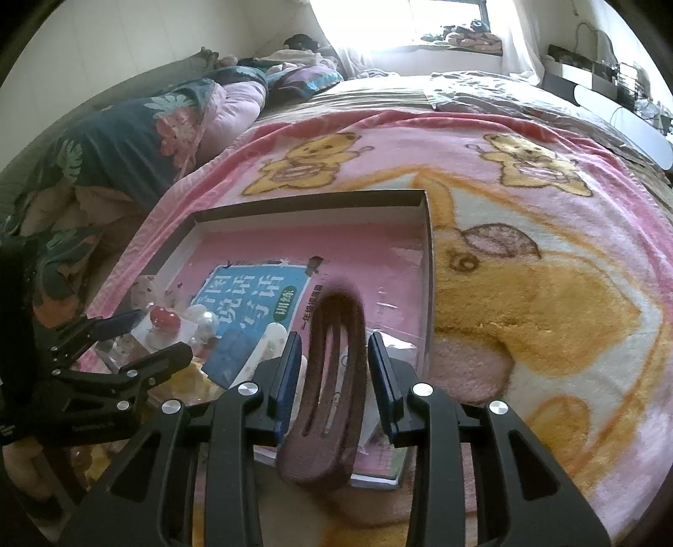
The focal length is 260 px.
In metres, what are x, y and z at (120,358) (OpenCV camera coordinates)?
(-0.208, 0.080, 0.178)

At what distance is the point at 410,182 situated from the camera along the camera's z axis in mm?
296

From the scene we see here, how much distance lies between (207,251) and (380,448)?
288mm

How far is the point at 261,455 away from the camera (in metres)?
0.105

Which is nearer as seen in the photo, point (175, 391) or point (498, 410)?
point (498, 410)

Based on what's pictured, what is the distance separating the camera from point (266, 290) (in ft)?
0.731

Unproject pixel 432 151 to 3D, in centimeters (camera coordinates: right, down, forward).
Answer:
(15.3, -19.3, 34.4)

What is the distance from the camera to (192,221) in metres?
0.316

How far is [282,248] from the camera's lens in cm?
26.4

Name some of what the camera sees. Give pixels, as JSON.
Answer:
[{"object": "dark brown hair clip", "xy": [332, 379]}]

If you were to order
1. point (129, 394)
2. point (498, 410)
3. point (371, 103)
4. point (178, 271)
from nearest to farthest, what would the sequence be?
1. point (498, 410)
2. point (129, 394)
3. point (178, 271)
4. point (371, 103)

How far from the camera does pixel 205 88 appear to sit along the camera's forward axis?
0.452 m

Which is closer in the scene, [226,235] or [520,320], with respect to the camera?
[520,320]

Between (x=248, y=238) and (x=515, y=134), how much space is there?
50.7cm

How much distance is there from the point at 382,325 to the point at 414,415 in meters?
0.108

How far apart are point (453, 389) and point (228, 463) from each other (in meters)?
0.139

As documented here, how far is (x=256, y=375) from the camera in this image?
0.088 meters

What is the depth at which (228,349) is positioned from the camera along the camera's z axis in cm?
16.3
